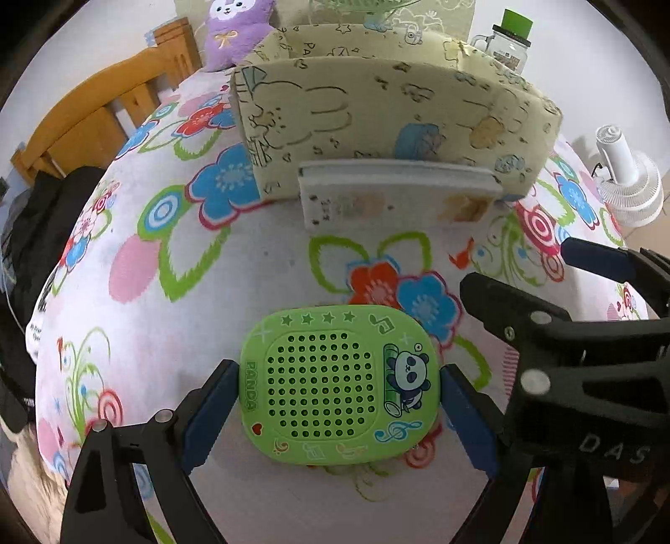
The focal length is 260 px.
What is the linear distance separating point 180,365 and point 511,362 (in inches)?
7.74

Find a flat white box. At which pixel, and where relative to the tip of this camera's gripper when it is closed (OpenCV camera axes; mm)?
(398,196), offset (33, -87, 1)

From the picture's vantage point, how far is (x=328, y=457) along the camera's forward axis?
9.3 centimetres

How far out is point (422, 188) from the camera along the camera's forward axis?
0.125 m

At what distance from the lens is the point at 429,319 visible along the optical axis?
0.449ft

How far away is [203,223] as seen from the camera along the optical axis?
0.160 meters

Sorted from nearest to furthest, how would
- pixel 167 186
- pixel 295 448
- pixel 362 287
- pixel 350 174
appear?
1. pixel 295 448
2. pixel 350 174
3. pixel 362 287
4. pixel 167 186

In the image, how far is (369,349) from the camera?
0.358 feet

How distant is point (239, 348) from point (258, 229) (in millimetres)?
76

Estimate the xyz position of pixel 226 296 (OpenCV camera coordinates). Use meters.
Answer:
(-0.065, 0.002, 0.141)

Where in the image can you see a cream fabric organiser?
[389,112]

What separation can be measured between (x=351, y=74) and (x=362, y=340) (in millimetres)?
120

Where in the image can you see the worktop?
(176, 334)

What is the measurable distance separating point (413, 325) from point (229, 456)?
117 millimetres

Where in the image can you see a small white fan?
(628, 179)

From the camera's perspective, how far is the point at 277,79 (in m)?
0.083

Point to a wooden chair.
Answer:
(100, 121)

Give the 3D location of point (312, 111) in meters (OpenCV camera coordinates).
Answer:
(-0.012, -0.087, 0.101)

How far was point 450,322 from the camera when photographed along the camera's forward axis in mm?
136

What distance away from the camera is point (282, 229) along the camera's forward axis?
0.516ft

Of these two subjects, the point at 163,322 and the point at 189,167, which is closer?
the point at 163,322

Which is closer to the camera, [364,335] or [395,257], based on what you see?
[364,335]
